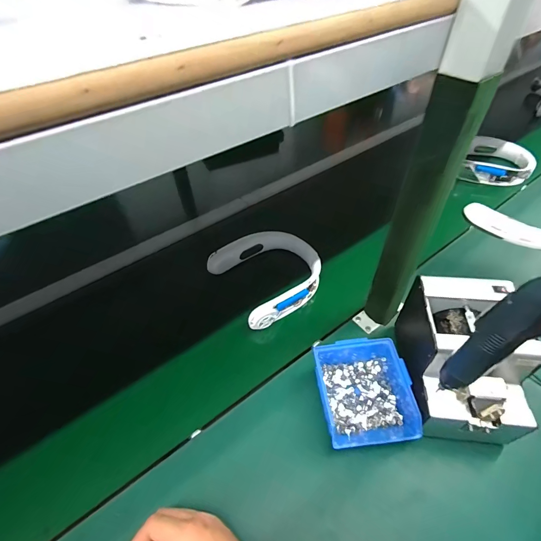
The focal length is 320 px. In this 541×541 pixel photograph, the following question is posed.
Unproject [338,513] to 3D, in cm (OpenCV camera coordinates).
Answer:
(8.7, 30.9, 40.6)

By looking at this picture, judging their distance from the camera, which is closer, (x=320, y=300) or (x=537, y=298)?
(x=537, y=298)

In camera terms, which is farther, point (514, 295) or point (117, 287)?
point (117, 287)

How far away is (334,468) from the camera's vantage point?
17.15 inches

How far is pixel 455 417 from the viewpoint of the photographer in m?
0.40

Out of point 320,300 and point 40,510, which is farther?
point 320,300

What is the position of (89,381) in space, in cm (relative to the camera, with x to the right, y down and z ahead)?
(-48.4, 29.6, 85.5)

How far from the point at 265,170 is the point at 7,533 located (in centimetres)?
126.1

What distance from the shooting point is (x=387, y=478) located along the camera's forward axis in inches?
16.72

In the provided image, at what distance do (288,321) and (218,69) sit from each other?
0.50 m

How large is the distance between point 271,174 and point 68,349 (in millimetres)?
991

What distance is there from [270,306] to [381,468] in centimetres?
29.2

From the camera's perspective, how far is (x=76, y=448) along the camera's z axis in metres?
0.46

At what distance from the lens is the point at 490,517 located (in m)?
0.41

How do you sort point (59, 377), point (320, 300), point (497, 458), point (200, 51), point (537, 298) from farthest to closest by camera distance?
point (59, 377) → point (320, 300) → point (497, 458) → point (537, 298) → point (200, 51)

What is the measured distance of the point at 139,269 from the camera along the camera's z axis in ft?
2.68

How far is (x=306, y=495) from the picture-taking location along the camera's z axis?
42.1 cm

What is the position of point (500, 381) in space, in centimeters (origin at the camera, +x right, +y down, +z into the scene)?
(28.7, 13.9, 39.9)

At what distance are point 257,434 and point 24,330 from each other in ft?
1.85

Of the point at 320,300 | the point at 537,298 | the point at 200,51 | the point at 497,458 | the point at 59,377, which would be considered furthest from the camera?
the point at 59,377

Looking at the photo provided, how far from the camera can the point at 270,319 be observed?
58.4 cm

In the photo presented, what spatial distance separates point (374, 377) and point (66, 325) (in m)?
0.69

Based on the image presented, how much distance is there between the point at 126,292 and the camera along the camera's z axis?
2.746ft
